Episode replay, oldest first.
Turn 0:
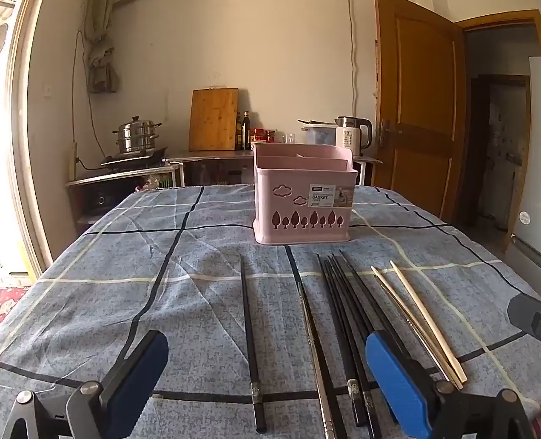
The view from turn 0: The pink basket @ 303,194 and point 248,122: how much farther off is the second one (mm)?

1316

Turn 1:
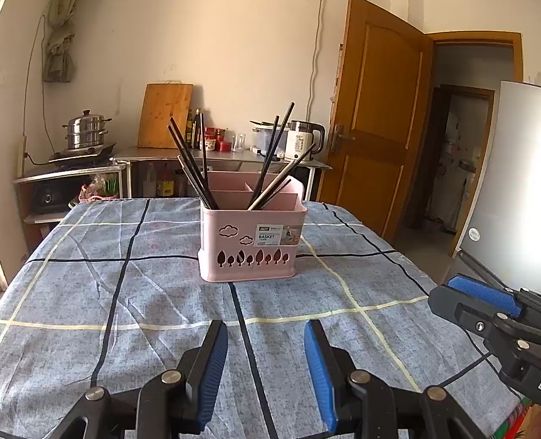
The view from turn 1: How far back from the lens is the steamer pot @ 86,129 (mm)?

1143

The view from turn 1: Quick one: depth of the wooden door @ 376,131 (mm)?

1604

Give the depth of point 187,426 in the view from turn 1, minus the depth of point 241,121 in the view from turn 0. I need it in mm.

-1635

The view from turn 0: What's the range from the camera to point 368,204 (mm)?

604

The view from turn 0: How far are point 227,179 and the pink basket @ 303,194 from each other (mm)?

1404

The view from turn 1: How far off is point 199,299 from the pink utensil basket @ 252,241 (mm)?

109

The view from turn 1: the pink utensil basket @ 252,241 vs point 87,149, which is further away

point 87,149

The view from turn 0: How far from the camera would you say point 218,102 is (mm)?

1619

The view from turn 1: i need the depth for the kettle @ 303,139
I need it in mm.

1402

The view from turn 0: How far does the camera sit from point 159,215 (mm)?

495

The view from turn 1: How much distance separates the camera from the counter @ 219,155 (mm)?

1445

